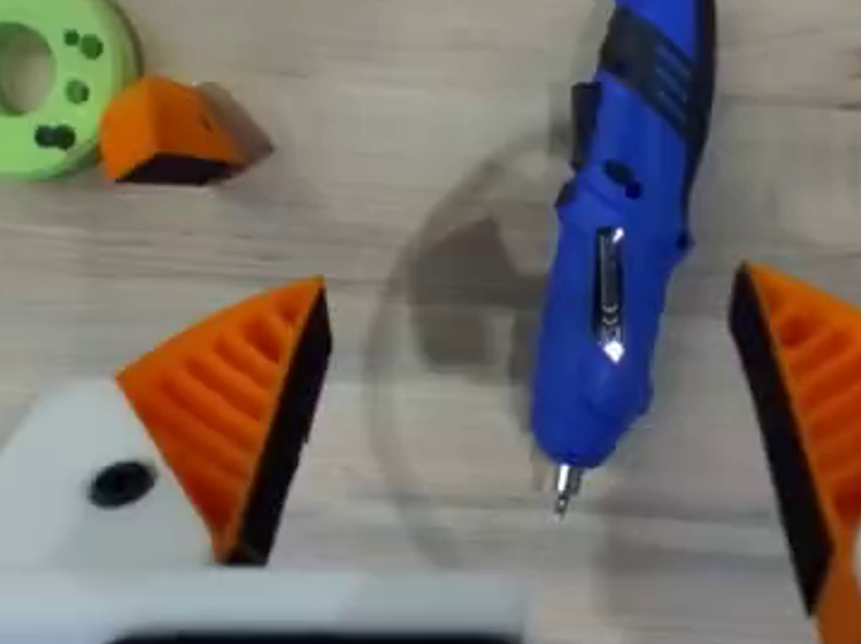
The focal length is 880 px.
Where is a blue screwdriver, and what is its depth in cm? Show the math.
Pixel: (626, 215)
Edge pixels: (558, 222), (689, 242)
Size in the image = √((689 − 558)² + (242 − 222)²) = 133 px
True size ≈ 5.3 cm
Distance = focal length × true size ÷ size in the image = 880 × 5.3 ÷ 133 = 35.1 cm
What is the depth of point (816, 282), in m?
0.380
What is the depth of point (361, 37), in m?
0.375
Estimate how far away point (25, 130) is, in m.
0.359
